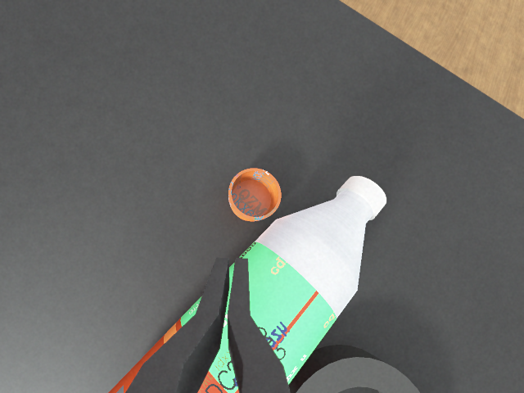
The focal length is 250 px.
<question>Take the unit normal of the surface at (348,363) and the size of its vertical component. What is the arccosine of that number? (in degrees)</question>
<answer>approx. 0°</answer>
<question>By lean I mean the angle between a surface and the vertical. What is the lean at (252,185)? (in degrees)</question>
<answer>approx. 89°</answer>
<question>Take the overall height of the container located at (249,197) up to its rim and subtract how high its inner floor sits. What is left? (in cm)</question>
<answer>approx. 1.7 cm</answer>
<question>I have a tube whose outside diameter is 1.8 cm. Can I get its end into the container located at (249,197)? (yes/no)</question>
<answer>yes</answer>
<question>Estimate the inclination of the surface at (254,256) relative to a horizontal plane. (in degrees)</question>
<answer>approx. 61°</answer>
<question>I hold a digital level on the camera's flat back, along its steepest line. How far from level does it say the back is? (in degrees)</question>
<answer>approx. 18°</answer>
